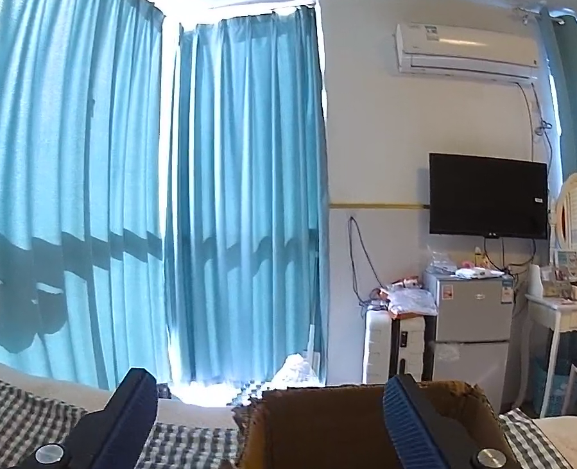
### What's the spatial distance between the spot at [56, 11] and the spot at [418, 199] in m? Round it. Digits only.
2.0

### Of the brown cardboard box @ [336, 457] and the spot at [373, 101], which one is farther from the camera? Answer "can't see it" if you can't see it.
spot at [373, 101]

